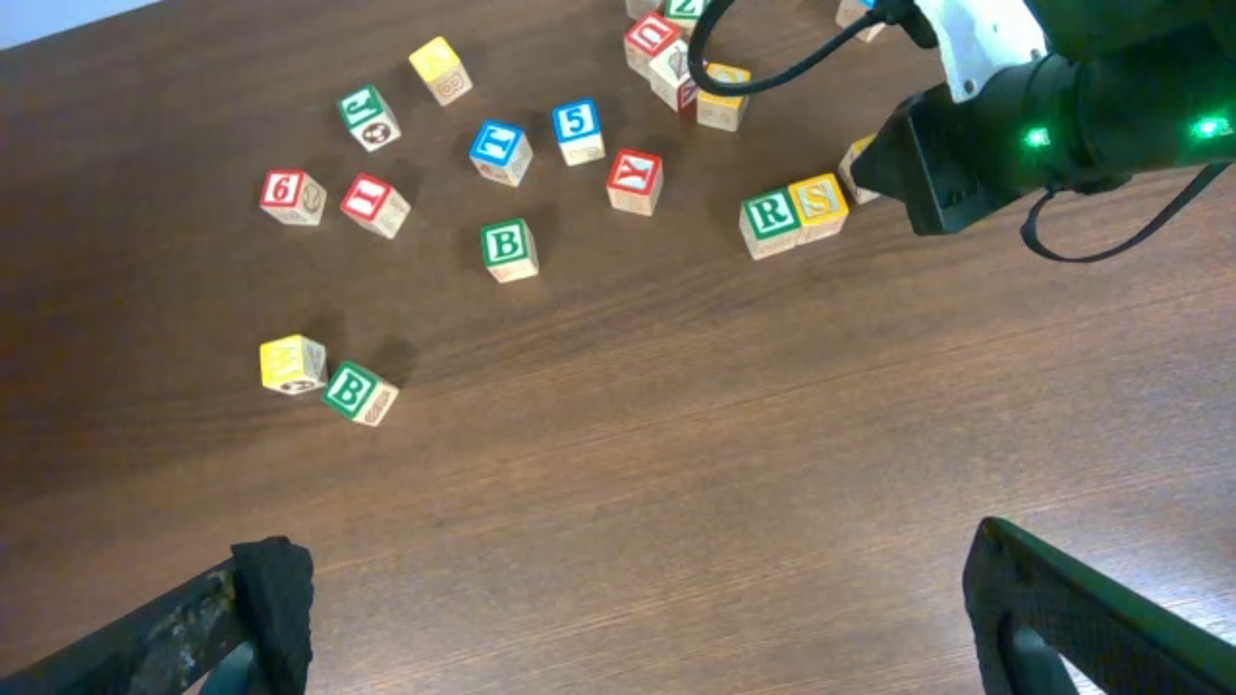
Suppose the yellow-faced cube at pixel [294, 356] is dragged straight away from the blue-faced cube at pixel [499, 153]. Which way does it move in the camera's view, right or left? left
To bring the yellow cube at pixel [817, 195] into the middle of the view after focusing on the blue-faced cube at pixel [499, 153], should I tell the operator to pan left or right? right
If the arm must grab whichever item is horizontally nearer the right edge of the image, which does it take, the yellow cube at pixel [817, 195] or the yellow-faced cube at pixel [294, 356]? the yellow cube
